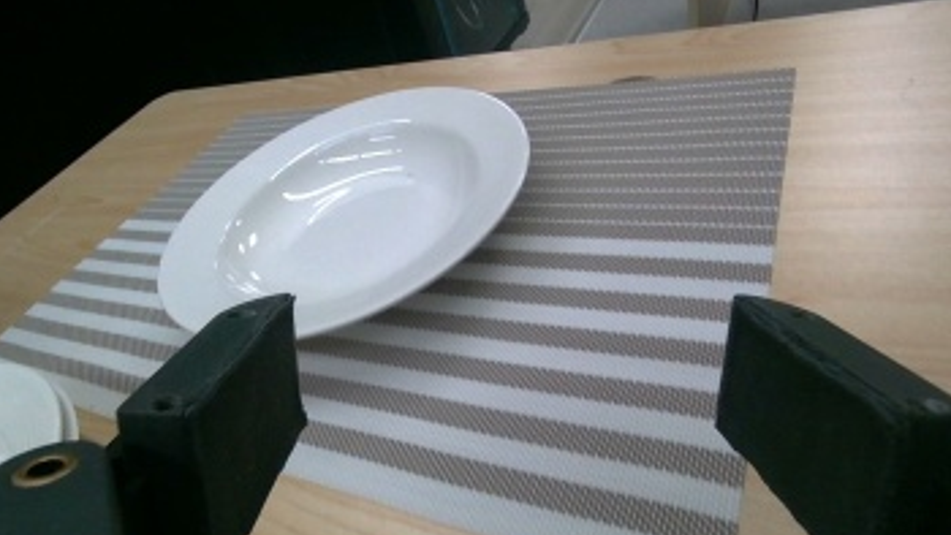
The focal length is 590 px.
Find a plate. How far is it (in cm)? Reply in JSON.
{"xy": [360, 205], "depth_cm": 36.4}
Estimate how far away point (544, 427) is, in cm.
22.3
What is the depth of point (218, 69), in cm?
129.7
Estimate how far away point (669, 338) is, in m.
0.233
